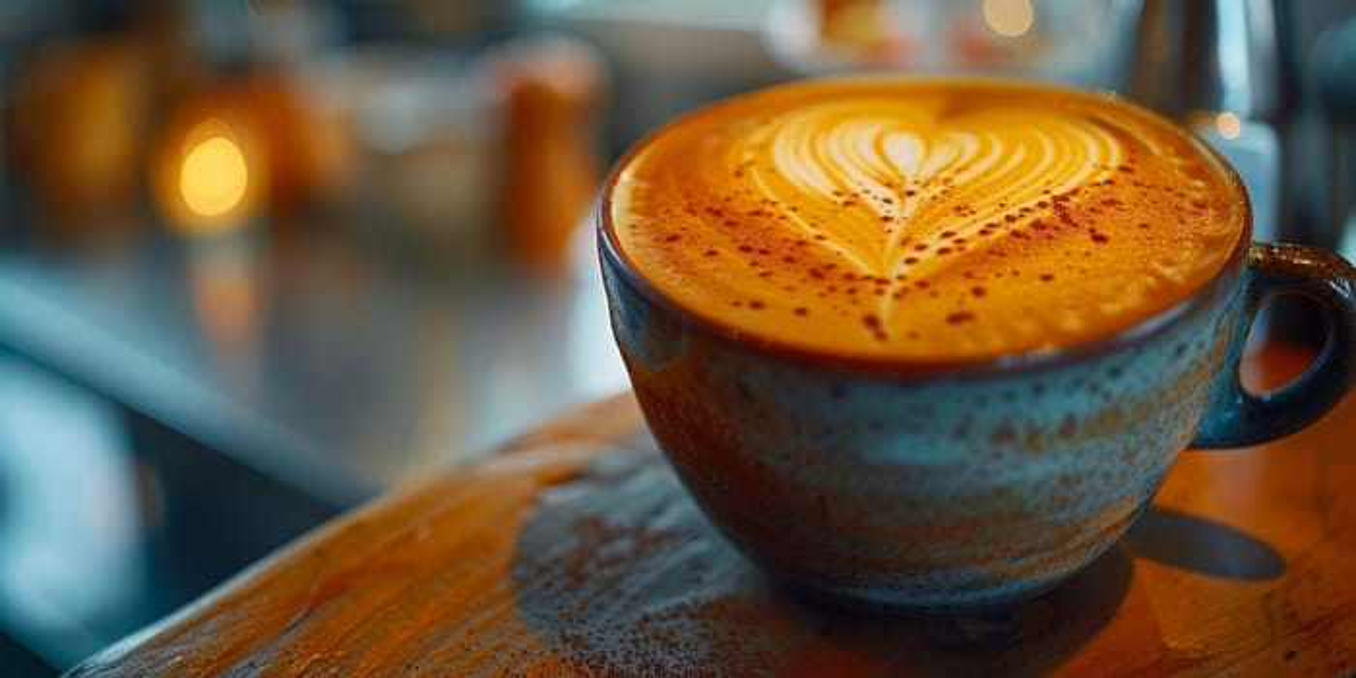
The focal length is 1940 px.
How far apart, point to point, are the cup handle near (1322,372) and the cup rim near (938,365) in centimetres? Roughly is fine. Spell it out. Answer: nine centimetres
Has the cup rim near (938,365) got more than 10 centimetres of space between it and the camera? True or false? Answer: true
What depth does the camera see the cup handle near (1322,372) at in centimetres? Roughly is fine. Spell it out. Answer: thirty-four centimetres
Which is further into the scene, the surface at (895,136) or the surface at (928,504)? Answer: the surface at (895,136)
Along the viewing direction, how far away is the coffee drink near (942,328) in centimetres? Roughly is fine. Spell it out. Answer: thirty-one centimetres
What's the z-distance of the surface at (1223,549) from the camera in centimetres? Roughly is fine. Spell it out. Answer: thirty-seven centimetres
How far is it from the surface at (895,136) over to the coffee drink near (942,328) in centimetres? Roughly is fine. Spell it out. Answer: nine centimetres
